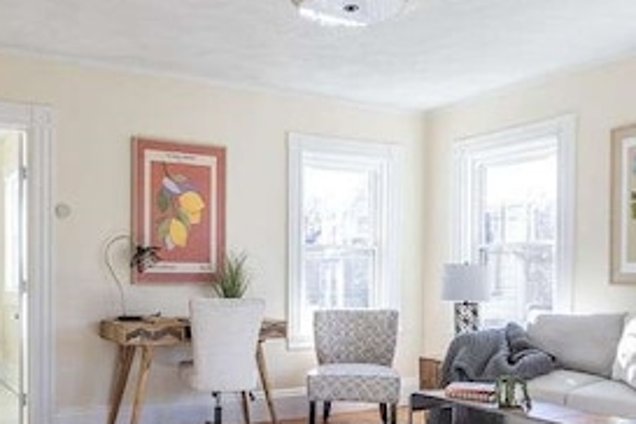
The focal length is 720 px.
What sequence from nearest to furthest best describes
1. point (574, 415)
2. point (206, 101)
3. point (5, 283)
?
point (574, 415), point (206, 101), point (5, 283)

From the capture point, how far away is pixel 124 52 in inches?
172

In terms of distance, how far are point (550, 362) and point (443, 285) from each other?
37.7 inches

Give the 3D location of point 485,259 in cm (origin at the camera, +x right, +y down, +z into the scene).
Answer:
(126, 38, 558)

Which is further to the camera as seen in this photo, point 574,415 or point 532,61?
point 532,61

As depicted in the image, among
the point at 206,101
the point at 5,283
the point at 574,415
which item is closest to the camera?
the point at 574,415

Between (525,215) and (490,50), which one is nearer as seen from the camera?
(490,50)

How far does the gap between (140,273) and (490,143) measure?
9.01 ft

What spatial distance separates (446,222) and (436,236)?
0.52 ft

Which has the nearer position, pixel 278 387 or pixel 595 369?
pixel 595 369

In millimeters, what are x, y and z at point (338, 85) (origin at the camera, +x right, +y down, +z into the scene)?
(131, -883, 5237)

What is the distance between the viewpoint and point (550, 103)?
5.11m

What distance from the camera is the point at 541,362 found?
14.1 ft

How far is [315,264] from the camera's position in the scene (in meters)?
5.52

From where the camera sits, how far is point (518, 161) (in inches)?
213

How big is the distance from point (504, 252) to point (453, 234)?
1.53ft

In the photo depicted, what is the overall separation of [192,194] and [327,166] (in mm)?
1198

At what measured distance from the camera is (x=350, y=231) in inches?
226

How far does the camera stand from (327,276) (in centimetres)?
559

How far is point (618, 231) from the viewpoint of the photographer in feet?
15.2

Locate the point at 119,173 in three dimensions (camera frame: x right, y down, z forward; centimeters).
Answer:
(-129, -24, 461)

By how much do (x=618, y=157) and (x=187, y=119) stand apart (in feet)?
9.07

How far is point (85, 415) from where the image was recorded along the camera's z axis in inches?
170
